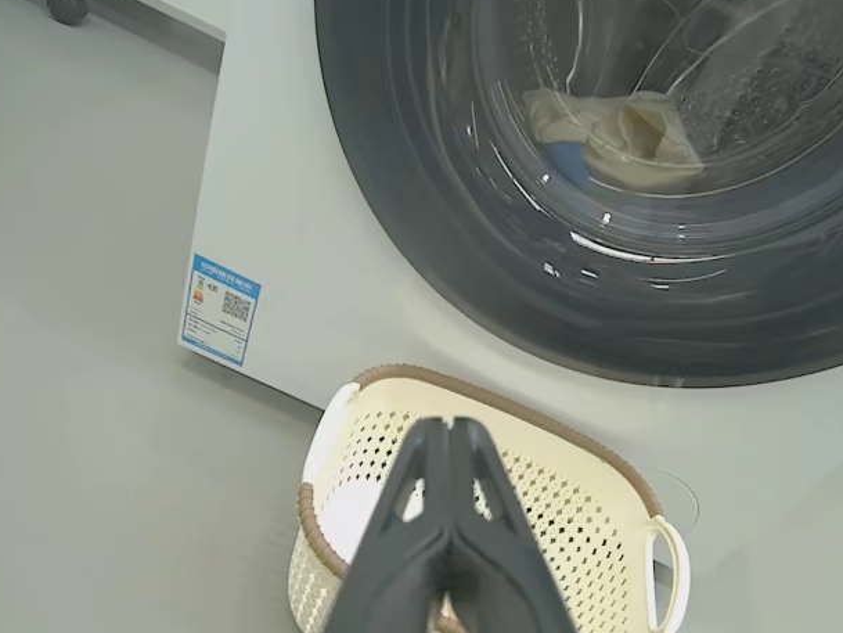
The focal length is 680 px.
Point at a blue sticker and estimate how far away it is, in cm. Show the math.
Pixel: (222, 291)
Edge pixels: (185, 302), (253, 318)
Apparent size = √((253 − 185)² + (318 − 302)²) = 70 px
Physical size ≈ 6.5 cm
Depth = focal length × physical size / apparent size = 680 × 6.5 / 70 = 63.1 cm
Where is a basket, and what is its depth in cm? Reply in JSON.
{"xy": [586, 496], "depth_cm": 59.7}
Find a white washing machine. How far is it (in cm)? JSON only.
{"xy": [684, 122], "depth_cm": 50.5}
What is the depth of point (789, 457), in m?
0.559
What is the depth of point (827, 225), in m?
0.439
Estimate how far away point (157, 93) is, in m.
1.043
